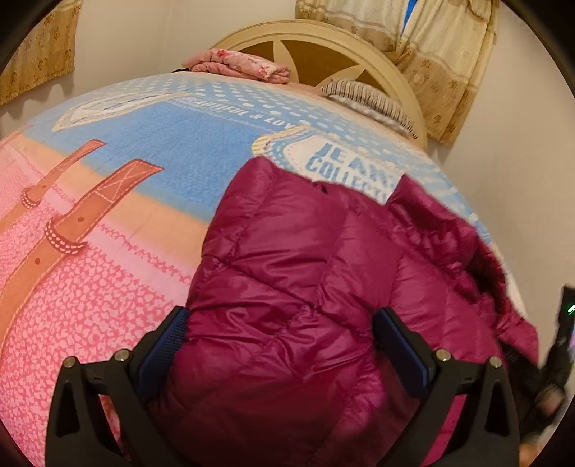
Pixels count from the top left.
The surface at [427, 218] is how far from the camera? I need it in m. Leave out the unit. 0.188
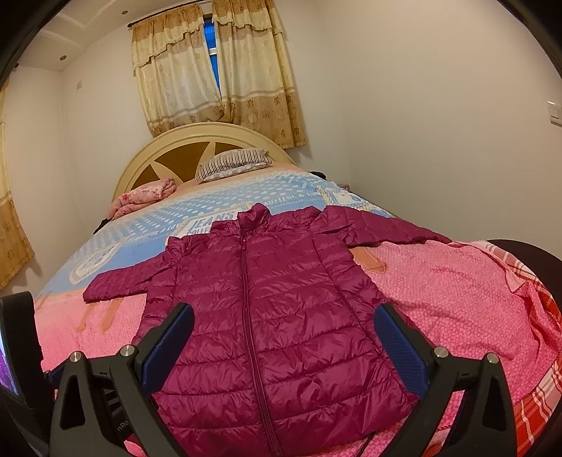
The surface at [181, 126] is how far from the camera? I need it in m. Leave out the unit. 1.584
